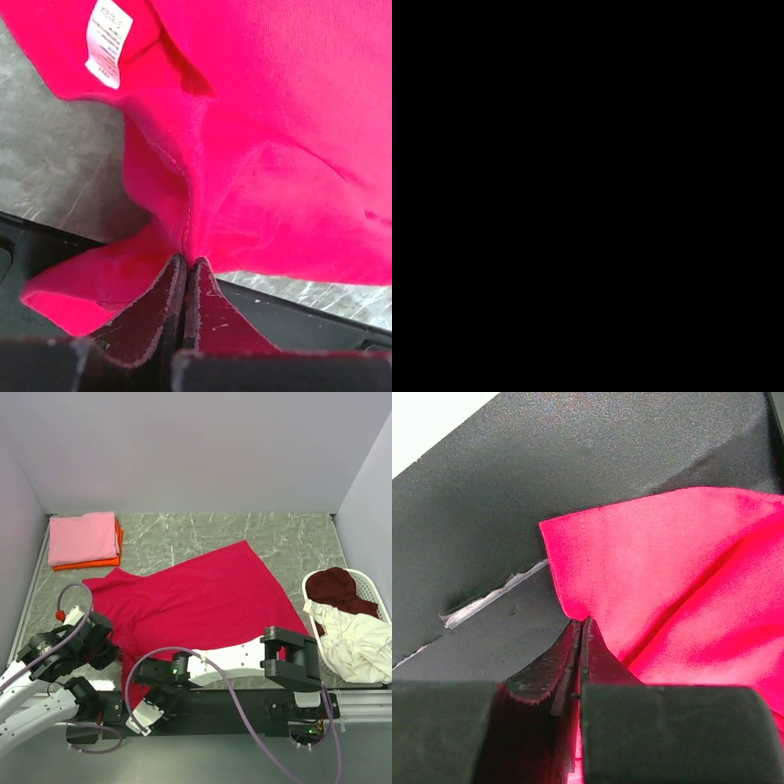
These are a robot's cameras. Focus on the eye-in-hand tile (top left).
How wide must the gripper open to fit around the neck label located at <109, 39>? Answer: 1.8 centimeters
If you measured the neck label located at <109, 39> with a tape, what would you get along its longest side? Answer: 3.8 centimeters
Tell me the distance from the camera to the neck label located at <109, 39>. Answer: 22.0 centimeters
